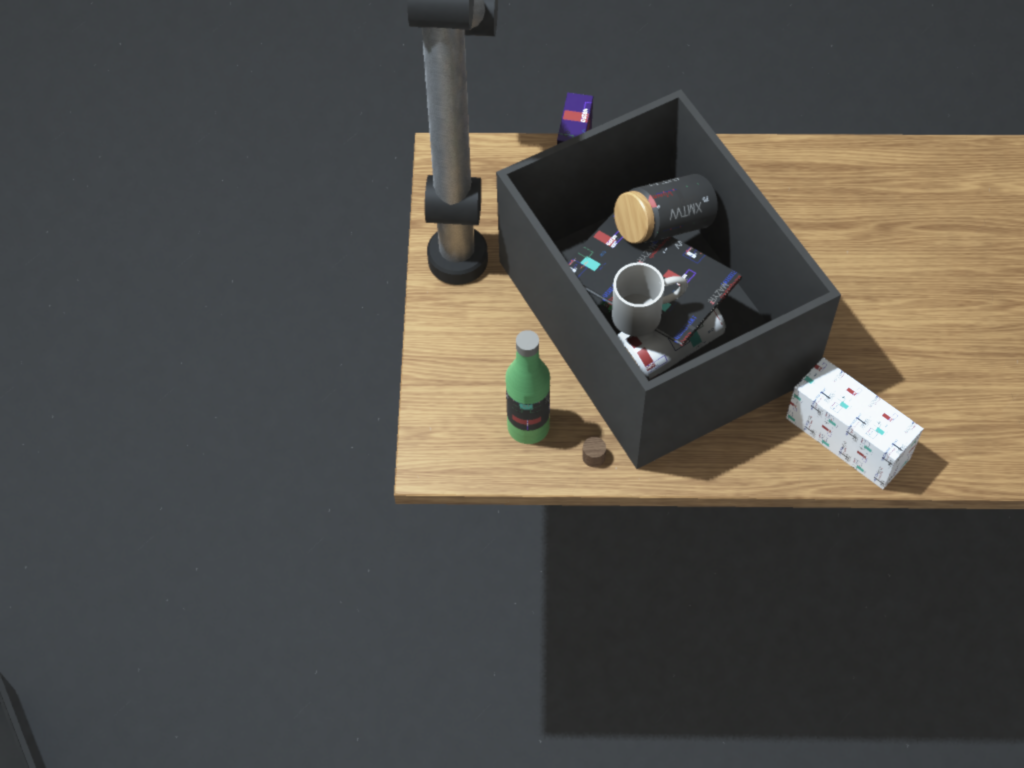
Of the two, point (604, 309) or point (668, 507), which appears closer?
point (604, 309)

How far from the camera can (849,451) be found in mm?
2214

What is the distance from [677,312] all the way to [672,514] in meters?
0.989

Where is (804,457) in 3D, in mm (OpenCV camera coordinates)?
(408, 103, 2247)

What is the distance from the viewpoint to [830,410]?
2.181m

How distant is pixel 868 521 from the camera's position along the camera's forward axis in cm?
311.1

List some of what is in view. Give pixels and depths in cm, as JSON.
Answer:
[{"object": "box", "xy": [853, 423], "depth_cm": 217.1}, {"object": "mug", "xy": [641, 298], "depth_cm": 220.7}]

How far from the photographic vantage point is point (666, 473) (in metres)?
2.238

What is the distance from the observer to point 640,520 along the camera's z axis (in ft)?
10.232

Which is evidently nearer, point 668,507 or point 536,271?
point 536,271

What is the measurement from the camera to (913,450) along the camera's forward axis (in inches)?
87.35

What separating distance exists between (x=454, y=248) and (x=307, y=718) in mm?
1037

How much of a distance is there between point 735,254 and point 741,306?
0.078 m

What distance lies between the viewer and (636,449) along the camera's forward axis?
2.200 meters

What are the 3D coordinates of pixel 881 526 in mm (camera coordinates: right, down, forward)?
(712, 275, 3105)

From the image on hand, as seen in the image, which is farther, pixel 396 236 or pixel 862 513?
pixel 396 236

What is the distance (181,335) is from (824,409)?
5.284 ft

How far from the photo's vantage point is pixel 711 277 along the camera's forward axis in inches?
88.00
